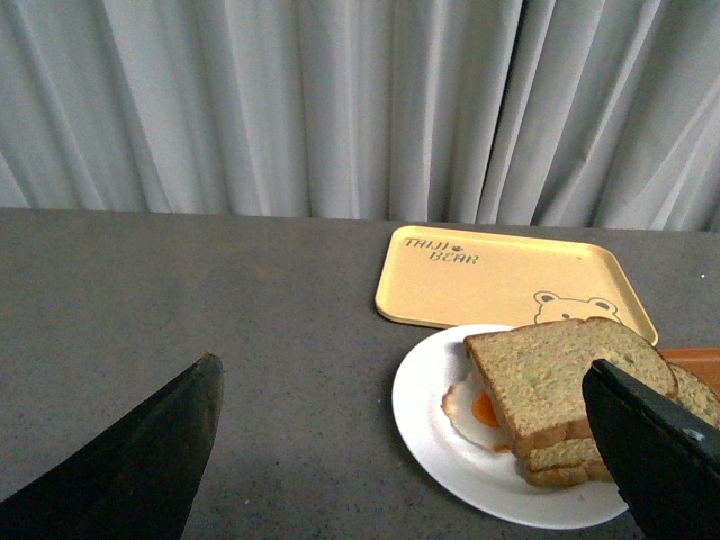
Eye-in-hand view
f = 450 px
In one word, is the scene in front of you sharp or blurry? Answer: Sharp
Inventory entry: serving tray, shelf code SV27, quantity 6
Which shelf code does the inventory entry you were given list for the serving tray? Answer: SV27
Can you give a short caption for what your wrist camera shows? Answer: Sliced bread and egg on a plate
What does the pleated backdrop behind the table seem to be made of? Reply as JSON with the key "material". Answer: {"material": "fabric"}
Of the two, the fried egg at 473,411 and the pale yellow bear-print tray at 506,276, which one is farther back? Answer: pale yellow bear-print tray
